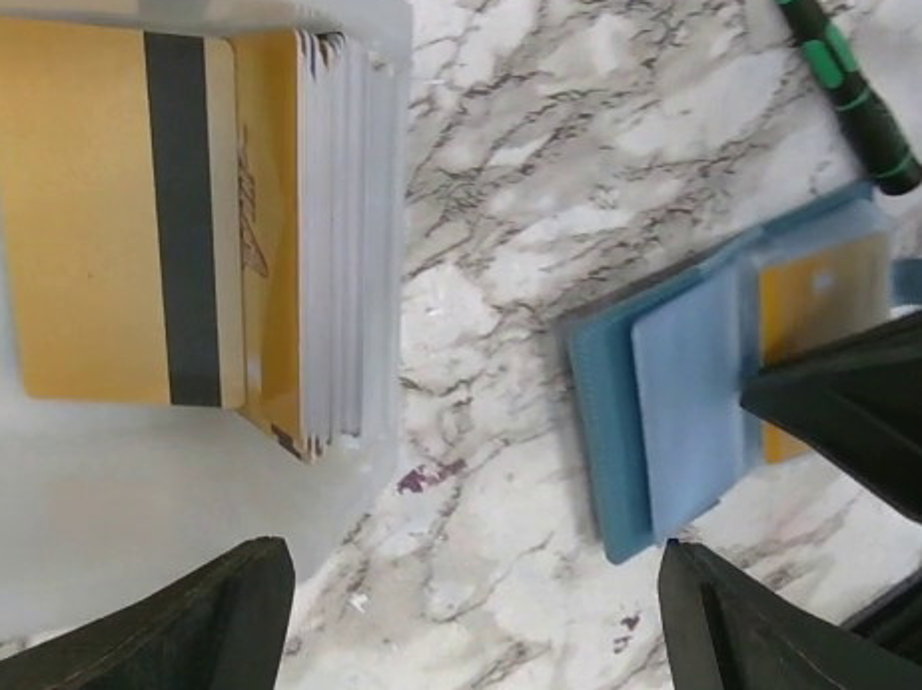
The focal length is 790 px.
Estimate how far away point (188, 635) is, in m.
0.103
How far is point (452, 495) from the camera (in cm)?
27.6
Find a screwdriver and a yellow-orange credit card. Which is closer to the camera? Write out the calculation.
Screwdriver: pixel (869, 126), depth ≈ 28.9 cm
Yellow-orange credit card: pixel (110, 120), depth ≈ 17.5 cm
Depths: 17.5 < 28.9
Answer: yellow-orange credit card
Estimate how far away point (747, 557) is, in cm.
37.3
